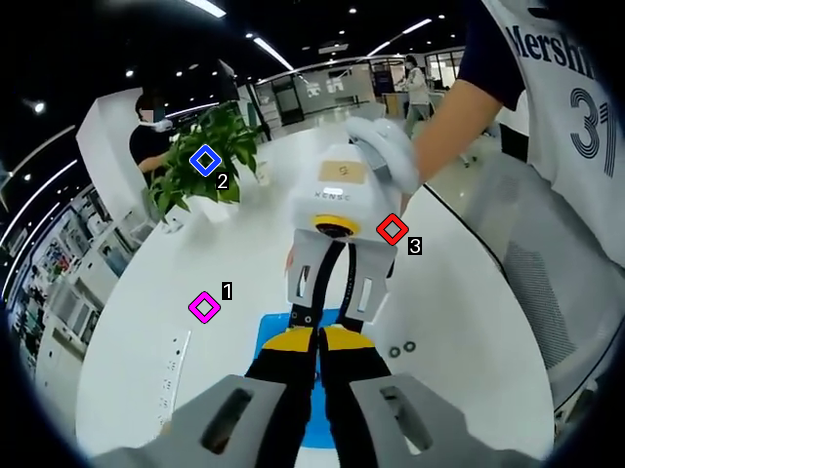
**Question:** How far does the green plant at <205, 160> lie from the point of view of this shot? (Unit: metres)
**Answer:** 0.436

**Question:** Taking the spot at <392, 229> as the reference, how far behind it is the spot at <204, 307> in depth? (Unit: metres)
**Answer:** 0.235

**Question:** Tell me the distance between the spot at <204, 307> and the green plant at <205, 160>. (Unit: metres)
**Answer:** 0.344

